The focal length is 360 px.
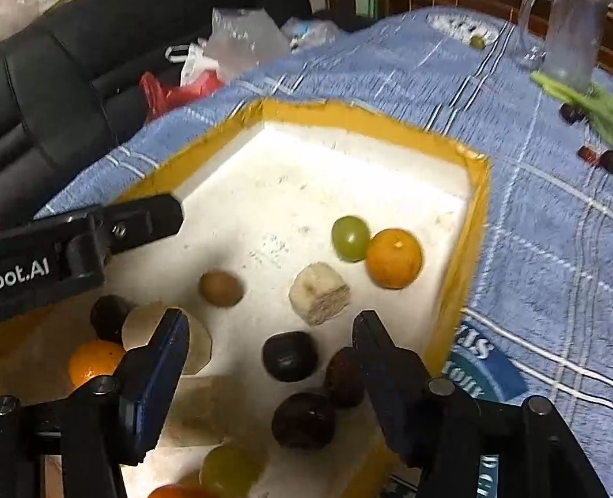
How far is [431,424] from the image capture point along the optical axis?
0.232ft

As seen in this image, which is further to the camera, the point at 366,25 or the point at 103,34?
the point at 366,25

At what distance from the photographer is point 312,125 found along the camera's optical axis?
0.843ft

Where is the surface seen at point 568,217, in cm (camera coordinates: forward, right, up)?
(21.8, 20.4, 2.0)

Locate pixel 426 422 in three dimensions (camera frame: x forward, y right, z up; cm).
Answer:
(7.1, 2.8, -4.0)

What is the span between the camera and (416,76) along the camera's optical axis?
1.111 feet

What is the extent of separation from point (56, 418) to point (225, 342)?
0.121 m

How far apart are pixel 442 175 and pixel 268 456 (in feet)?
0.647

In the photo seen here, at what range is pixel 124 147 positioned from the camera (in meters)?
0.283

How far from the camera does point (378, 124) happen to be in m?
0.228

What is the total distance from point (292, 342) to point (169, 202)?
84 mm

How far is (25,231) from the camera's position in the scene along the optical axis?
0.206ft

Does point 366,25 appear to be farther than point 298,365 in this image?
Yes

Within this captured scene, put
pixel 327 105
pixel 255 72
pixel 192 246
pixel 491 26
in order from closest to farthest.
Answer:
pixel 192 246 → pixel 327 105 → pixel 255 72 → pixel 491 26

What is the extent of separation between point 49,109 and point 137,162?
65.7 cm

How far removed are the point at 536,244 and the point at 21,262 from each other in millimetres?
267

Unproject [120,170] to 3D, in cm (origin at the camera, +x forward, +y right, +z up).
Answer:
(25.8, -15.3, 6.3)

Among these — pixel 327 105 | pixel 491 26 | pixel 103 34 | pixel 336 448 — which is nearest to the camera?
pixel 336 448

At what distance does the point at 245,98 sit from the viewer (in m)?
0.312

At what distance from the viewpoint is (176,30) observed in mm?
814

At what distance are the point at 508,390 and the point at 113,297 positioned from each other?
0.215 meters

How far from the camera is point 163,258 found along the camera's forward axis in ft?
0.686

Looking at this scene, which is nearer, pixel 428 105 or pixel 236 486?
pixel 236 486
